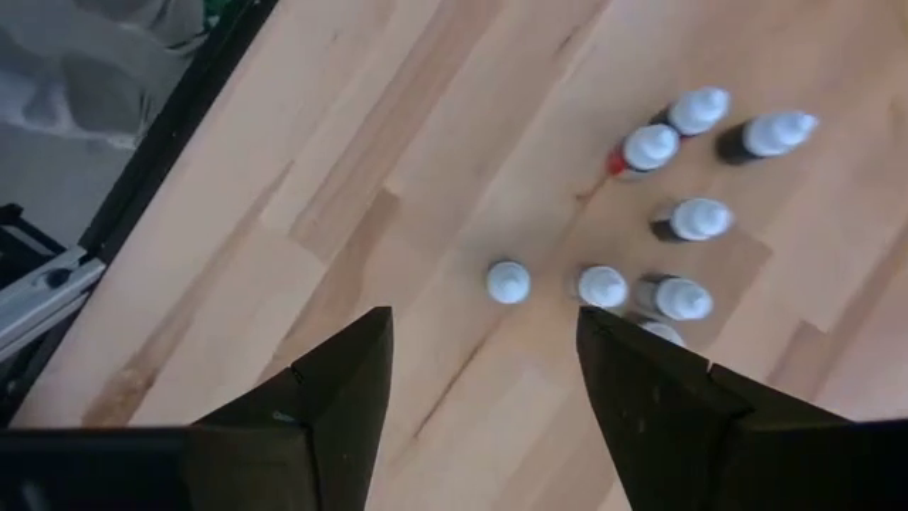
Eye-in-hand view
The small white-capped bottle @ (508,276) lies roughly 8.1 centimetres from the fingertips.
